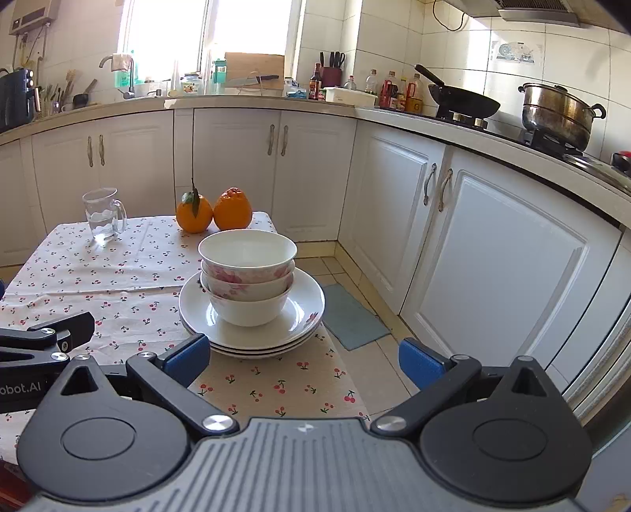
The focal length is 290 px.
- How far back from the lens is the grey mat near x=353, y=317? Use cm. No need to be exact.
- ~123 cm.
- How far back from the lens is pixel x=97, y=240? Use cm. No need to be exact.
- ~50 cm.
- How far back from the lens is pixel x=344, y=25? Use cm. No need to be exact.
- ~131 cm.
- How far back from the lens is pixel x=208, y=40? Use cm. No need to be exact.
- ~126 cm.
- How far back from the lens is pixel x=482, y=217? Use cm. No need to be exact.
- ~69 cm.
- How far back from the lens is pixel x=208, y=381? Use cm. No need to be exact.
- ~29 cm.
